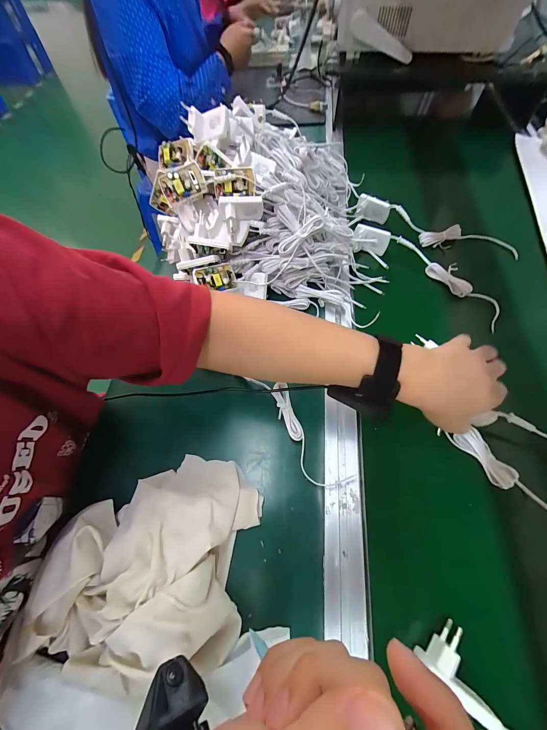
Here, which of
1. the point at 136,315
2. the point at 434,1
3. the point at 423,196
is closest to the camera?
the point at 136,315

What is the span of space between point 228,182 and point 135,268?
0.234 m

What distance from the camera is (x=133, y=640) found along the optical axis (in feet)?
0.752

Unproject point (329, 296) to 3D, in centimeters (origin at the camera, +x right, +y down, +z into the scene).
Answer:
(8.6, -10.4, 44.0)

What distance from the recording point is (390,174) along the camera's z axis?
0.784 meters

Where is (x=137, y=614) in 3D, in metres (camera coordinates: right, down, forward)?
(-0.111, 0.202, 0.233)

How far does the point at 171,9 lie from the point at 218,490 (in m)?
1.175

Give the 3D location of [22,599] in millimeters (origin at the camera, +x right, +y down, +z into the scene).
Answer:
(-223, 208, 256)

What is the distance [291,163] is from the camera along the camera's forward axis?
1.544 ft

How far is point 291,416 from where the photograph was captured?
352 millimetres

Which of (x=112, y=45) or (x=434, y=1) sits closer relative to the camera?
(x=434, y=1)

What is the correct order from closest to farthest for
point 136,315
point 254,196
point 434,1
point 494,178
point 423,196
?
point 136,315
point 254,196
point 434,1
point 494,178
point 423,196

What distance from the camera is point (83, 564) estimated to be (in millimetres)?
260

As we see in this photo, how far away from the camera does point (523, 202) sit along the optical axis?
66.7 cm

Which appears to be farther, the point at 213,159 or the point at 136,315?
the point at 213,159

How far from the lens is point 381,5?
0.593 m

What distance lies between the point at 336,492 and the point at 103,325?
28.7 cm

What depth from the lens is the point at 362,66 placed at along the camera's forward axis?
66.5 cm

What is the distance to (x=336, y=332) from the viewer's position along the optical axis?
0.891 feet

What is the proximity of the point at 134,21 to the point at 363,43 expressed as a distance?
1.744 feet

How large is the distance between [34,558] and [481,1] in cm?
119.5

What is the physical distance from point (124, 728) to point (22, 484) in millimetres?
210

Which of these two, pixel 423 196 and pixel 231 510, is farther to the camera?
pixel 423 196
